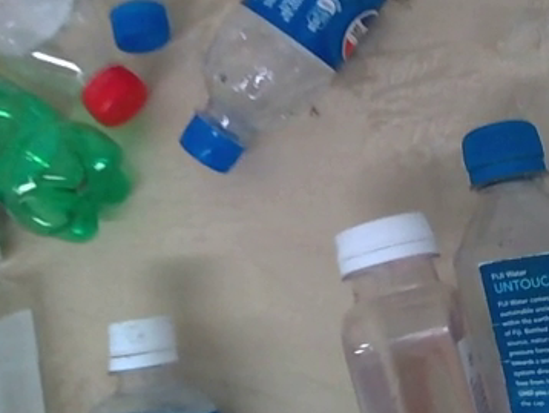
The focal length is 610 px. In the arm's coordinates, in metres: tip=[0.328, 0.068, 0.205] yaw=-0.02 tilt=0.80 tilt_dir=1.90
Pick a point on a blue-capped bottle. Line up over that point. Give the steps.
Blue-capped bottle: pixel (540, 298)
Going straight down, the gripper lands at: (411, 314)
Error right in the picture ≈ 0.044 m
Error up in the picture ≈ 0.006 m
Picture right, in the arm's axes = (cos(yaw), sin(yaw)) = (cos(-0.02), sin(-0.02)) = (1.000, -0.020)
Picture up, in the arm's axes = (-sin(yaw), cos(yaw)) = (0.020, 1.000)
Move = error right × picture right + error up × picture up = 0.044 × (1.000, -0.020) + 0.006 × (0.020, 1.000) = (0.044, 0.005) m
New position = tip + move = (0.328, 0.068) + (0.044, 0.005) = (0.372, 0.073) m
Length of the move = √(0.044² + 0.005²) = 0.044 m
Lined up to begin with (within 0.02 m)? 0.044 ≥ 0.02, so no
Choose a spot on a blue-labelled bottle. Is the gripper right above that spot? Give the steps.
Blue-labelled bottle: pixel (310, 14)
Going straight down, the gripper lands at: (411, 314)
Error right in the picture ≈ -0.035 m
Error up in the picture ≈ 0.124 m
Picture right, in the arm's axes = (cos(yaw), sin(yaw)) = (cos(-0.02), sin(-0.02)) = (1.000, -0.020)
Picture up, in the arm's axes = (-sin(yaw), cos(yaw)) = (0.020, 1.000)
Move = error right × picture right + error up × picture up = -0.035 × (1.000, -0.020) + 0.124 × (0.020, 1.000) = (-0.033, 0.125) m
New position = tip + move = (0.328, 0.068) + (-0.033, 0.125) = (0.295, 0.193) m
Length of the move = √((-0.033)² + 0.125²) = 0.129 m
Lined up (within 0.02 m)? 0.129 ≥ 0.02, so no
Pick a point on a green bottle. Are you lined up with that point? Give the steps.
Green bottle: pixel (14, 154)
Going straight down, the gripper lands at: (411, 314)
Error right in the picture ≈ -0.193 m
Error up in the picture ≈ 0.075 m
Picture right, in the arm's axes = (cos(yaw), sin(yaw)) = (cos(-0.02), sin(-0.02)) = (1.000, -0.020)
Picture up, in the arm's axes = (-sin(yaw), cos(yaw)) = (0.020, 1.000)
Move = error right × picture right + error up × picture up = -0.193 × (1.000, -0.020) + 0.075 × (0.020, 1.000) = (-0.192, 0.079) m
New position = tip + move = (0.328, 0.068) + (-0.192, 0.079) = (0.136, 0.147) m
Length of the move = √((-0.192)² + 0.079²) = 0.208 m
Lined up (within 0.02 m)? 0.208 ≥ 0.02, so no
